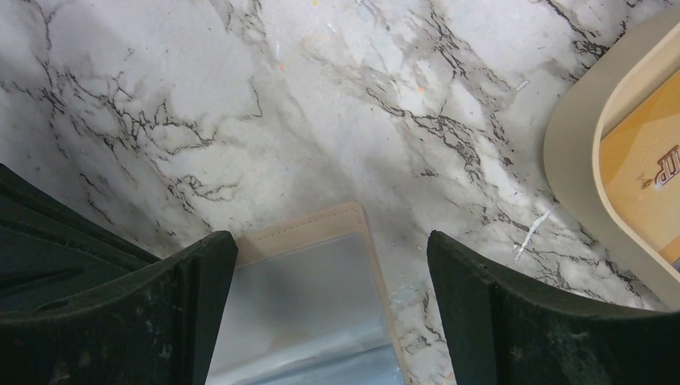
how far ahead of the gripper tips is the cream oval tray at (641, 62) along its axis
[millimeters] 22 millimetres
Operator question: is the cream oval tray at (641, 62) on the right of the gripper? True or false? true
